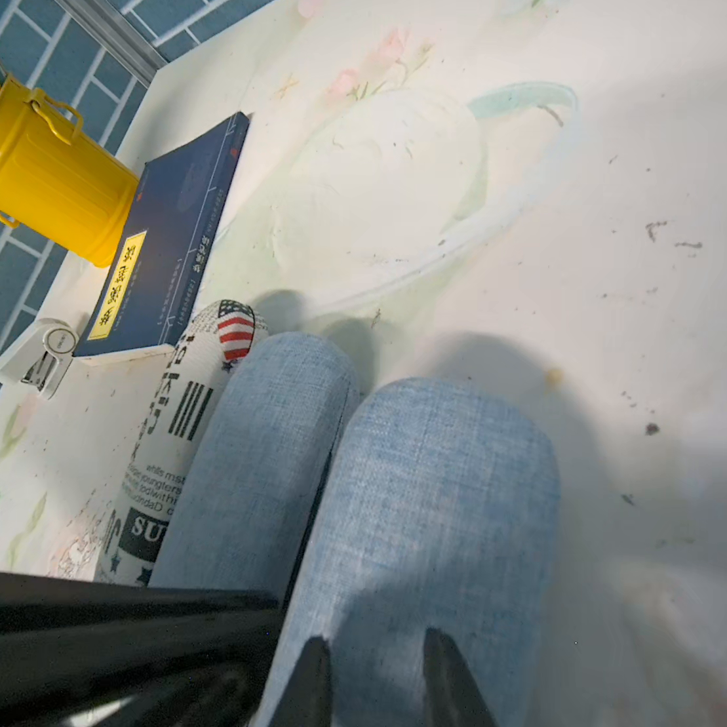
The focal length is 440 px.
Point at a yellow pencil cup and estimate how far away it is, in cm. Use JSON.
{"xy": [33, 168], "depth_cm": 35.3}
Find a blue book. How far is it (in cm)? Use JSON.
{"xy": [143, 311], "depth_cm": 32.1}
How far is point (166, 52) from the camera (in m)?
0.57
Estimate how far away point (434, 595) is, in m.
0.10
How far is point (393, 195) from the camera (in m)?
0.22
